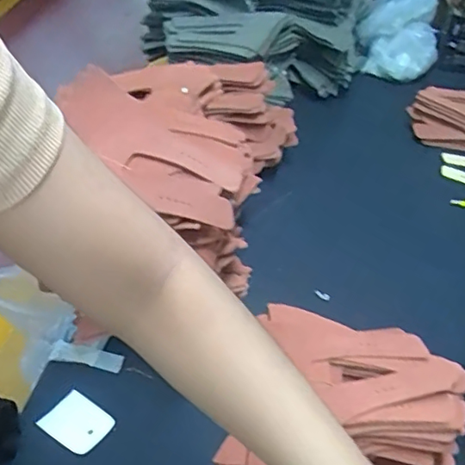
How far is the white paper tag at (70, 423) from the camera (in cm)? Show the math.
Edge pixels: (54, 406), (99, 443)
Real size ≈ 6.4 cm
Size in the image = √((99 - 54)² + (443 - 406)²) = 58 px
Focal length ≈ 530 px
Depth = focal length · real size / size in the image = 530 · 6.4 / 58 = 58.5 cm
